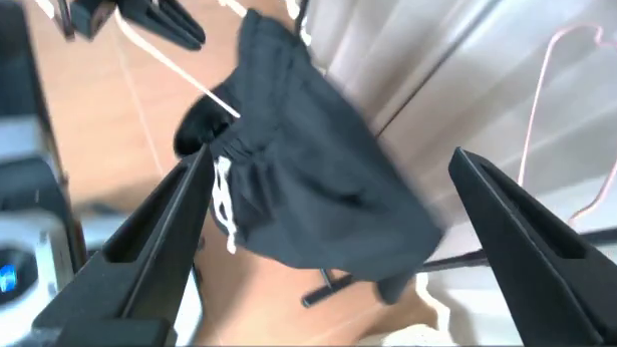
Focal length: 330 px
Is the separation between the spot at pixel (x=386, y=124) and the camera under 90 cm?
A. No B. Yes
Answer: A
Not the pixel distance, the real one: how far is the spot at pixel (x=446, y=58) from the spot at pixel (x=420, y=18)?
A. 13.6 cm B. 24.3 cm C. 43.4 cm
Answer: A
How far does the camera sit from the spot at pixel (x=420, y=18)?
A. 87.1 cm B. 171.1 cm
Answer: A
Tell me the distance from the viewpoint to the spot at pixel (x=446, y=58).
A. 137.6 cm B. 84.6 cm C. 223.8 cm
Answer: B
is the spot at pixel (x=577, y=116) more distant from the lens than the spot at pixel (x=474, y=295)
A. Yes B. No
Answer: B
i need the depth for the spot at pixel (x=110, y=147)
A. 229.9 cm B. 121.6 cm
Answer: B
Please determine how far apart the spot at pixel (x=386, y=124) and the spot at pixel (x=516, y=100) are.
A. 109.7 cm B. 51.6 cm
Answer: B
